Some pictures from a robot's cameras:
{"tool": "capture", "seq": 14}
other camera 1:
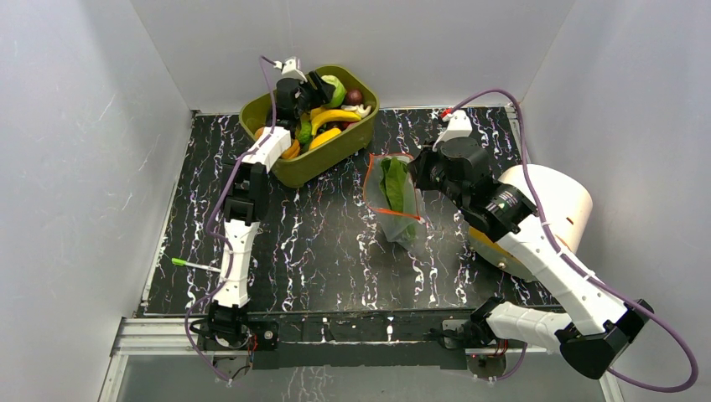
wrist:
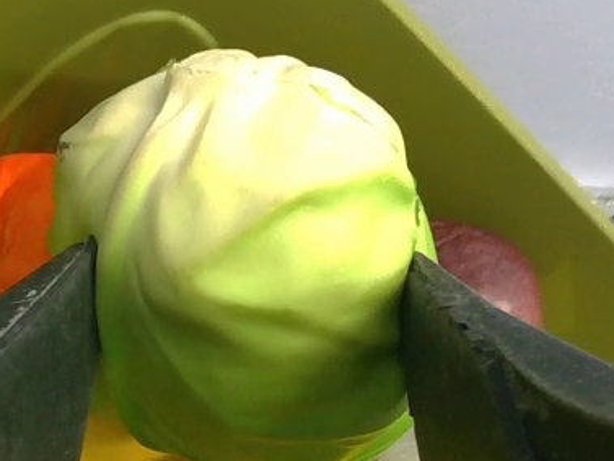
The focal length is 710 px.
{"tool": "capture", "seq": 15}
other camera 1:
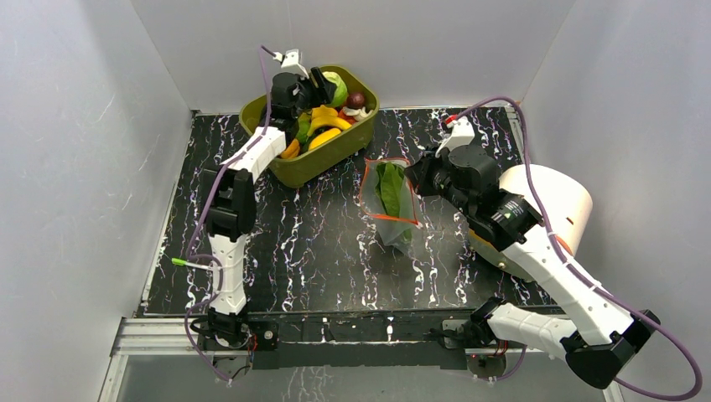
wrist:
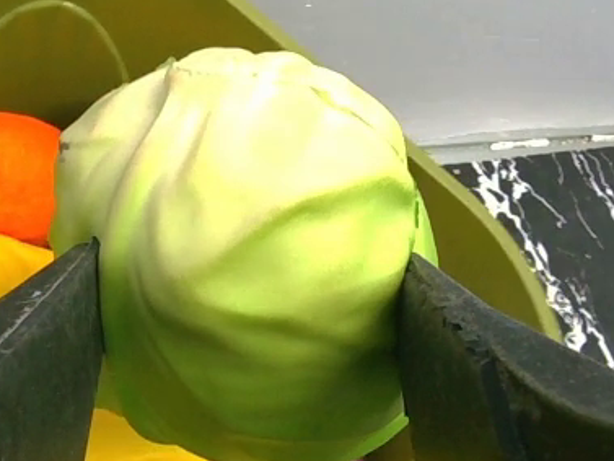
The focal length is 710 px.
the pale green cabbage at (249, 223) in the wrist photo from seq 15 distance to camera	120 mm.
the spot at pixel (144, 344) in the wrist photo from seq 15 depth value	133 mm.
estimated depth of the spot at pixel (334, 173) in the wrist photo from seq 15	124 mm.
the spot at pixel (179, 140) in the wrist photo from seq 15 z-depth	128 mm.
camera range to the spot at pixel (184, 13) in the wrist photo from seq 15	277 mm.
